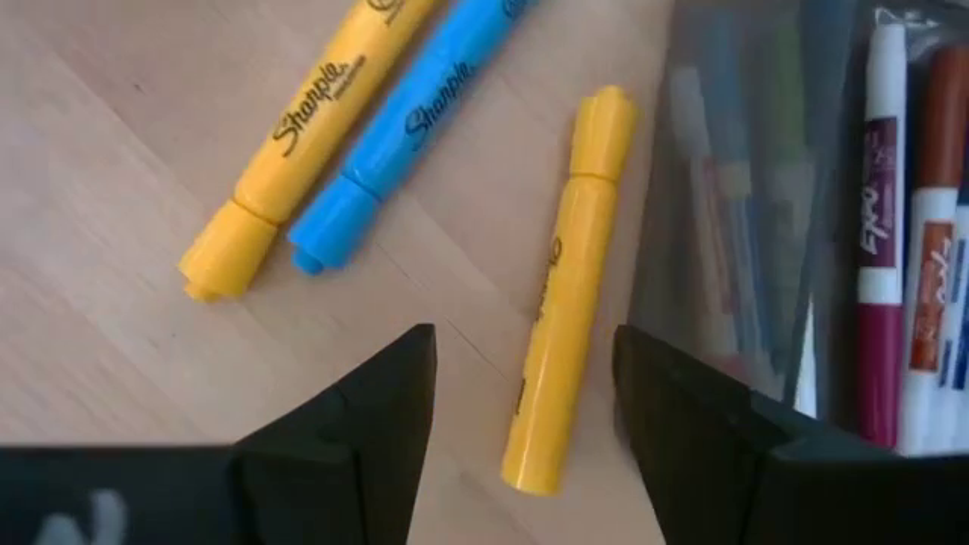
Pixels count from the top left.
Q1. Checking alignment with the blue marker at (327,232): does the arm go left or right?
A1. Left

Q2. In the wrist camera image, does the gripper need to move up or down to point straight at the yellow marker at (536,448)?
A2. Down

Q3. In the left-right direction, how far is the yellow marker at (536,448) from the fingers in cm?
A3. Right: 0.5 cm

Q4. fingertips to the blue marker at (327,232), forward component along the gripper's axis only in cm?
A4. 3.3 cm

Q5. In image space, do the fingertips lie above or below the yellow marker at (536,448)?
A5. Above

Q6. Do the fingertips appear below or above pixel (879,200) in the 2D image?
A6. Below

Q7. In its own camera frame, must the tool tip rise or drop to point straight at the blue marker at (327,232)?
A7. Up

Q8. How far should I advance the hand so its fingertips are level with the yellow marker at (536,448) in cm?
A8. 1.6 cm

